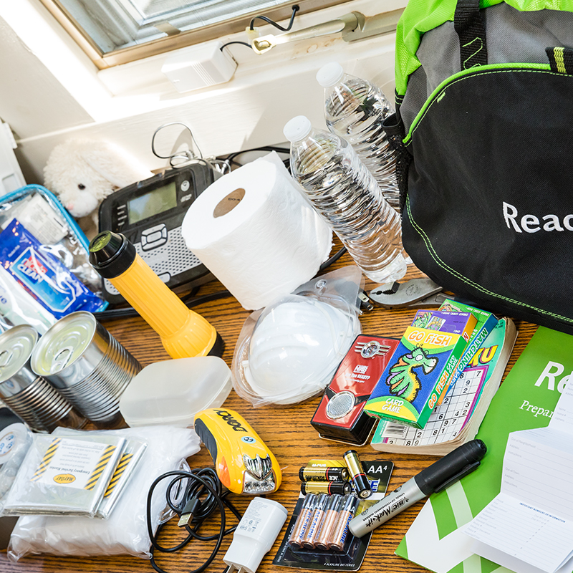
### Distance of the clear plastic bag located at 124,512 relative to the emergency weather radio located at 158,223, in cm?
37.8cm

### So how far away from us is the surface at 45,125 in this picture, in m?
1.122m

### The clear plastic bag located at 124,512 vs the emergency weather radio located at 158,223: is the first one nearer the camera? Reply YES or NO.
YES

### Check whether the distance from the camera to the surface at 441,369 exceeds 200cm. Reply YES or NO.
NO

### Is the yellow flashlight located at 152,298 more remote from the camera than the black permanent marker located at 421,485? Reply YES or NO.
YES

